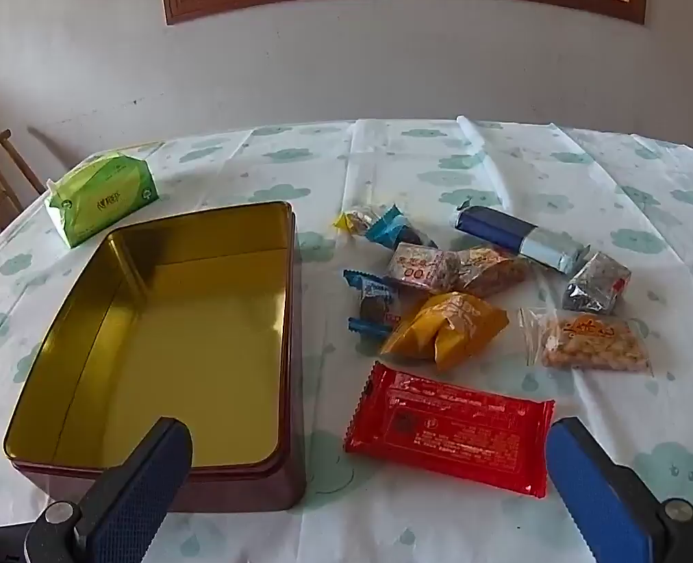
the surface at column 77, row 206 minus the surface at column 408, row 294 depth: 12.6 cm
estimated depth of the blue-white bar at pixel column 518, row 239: 32.4 cm
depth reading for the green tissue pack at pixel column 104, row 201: 43.7 cm
